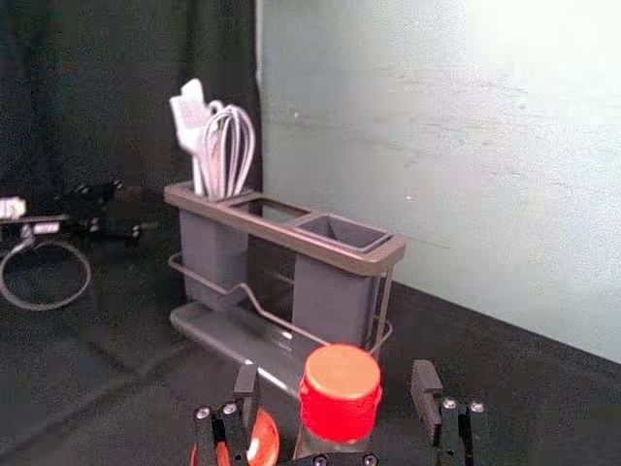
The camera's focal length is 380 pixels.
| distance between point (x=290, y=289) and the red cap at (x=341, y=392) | 39.9 centimetres |
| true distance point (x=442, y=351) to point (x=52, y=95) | 82.7 centimetres |
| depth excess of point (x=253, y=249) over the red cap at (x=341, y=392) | 51.2 centimetres |
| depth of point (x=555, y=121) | 63.6 centimetres |
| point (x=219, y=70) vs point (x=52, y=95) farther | point (x=219, y=70) |
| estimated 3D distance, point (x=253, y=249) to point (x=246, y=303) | 19.0 centimetres |
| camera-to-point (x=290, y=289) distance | 52.5 centimetres |
